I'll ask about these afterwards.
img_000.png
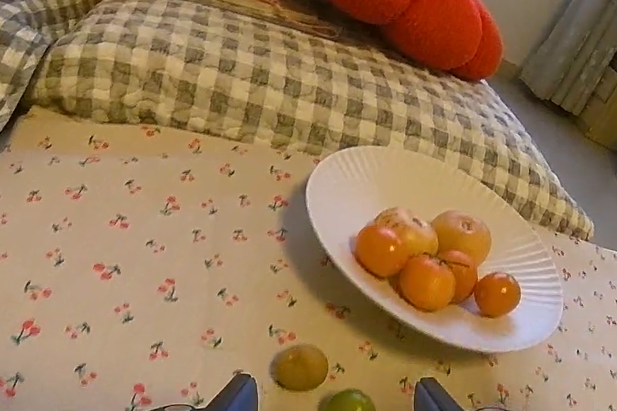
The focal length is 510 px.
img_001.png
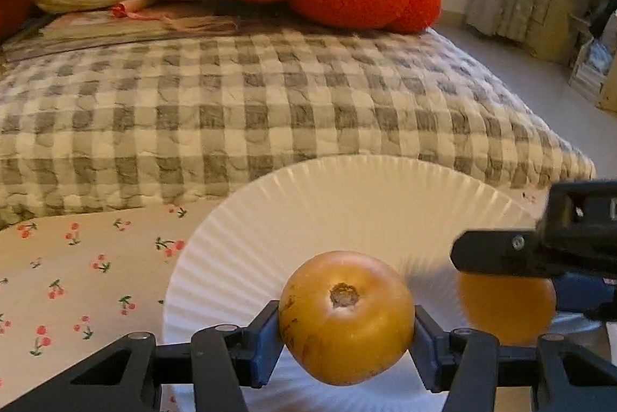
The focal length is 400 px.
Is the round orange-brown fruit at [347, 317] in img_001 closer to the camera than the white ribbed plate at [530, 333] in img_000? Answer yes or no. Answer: Yes
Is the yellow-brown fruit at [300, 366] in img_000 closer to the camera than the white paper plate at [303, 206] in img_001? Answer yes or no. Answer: No
